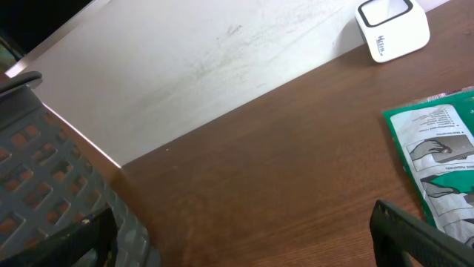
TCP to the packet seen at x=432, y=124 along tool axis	171 mm
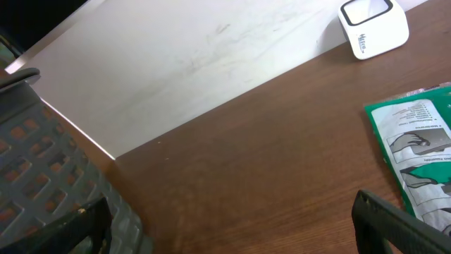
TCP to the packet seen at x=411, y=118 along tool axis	171 mm
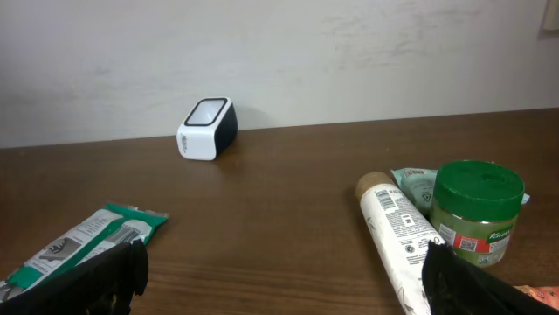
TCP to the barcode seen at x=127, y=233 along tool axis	226 mm
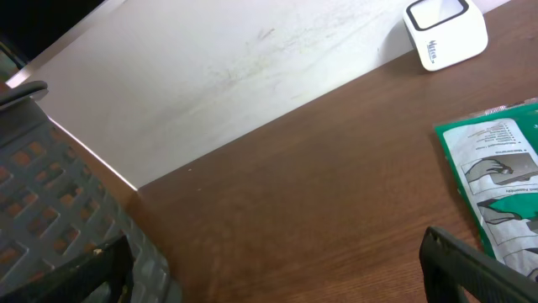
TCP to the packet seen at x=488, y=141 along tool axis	171 mm
